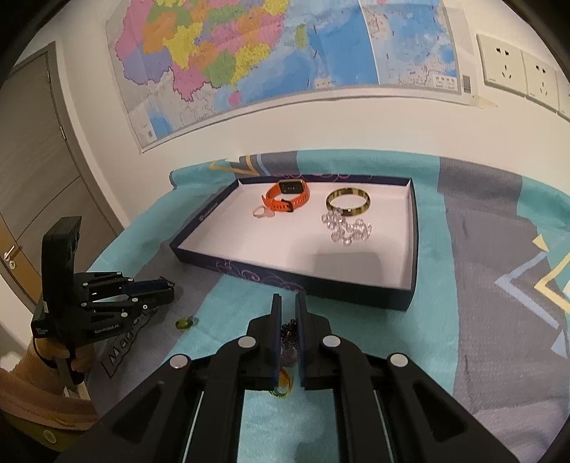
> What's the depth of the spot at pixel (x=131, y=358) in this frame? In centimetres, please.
18.2 centimetres from the camera.
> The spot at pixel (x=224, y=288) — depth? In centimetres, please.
That's 23.5 centimetres.
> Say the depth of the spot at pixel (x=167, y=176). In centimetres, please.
Estimated at 64.8 centimetres.
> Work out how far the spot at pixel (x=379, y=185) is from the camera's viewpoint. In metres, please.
The spot at pixel (x=379, y=185) sits about 0.281 metres away.
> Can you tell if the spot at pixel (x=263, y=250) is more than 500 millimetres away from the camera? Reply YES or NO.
NO
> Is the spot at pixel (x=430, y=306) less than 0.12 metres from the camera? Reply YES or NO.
NO
